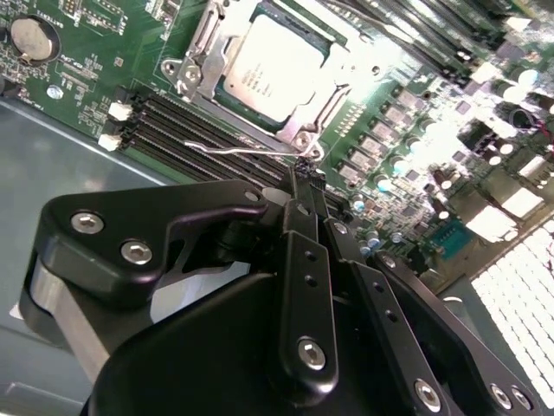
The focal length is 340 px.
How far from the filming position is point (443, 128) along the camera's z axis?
7.65 inches

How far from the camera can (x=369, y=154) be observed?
0.203 m

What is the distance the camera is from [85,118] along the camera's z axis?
20.1cm

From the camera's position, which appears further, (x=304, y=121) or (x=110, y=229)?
(x=304, y=121)

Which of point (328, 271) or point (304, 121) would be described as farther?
point (304, 121)

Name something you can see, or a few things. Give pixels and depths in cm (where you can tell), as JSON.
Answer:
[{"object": "green motherboard", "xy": [78, 78], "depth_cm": 18.9}, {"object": "thin wire locking lever", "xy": [247, 150]}, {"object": "coin battery", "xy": [33, 36], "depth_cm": 17.2}, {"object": "cpu", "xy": [270, 65], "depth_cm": 17.3}]

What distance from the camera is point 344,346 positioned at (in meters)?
0.078

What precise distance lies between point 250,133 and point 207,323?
0.147 meters

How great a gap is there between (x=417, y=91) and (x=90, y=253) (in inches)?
7.01

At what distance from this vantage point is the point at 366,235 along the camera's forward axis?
23.5cm

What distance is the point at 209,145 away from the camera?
20.5cm

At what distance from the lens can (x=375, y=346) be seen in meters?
0.076

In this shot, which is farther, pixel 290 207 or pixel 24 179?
pixel 24 179

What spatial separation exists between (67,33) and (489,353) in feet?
0.747

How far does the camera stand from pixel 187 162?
0.692 feet

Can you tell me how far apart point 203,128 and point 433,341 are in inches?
6.24

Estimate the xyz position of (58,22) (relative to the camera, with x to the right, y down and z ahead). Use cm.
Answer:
(-11.2, -9.5, 17.4)

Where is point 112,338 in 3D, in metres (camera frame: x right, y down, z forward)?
(-0.031, 0.025, 0.064)
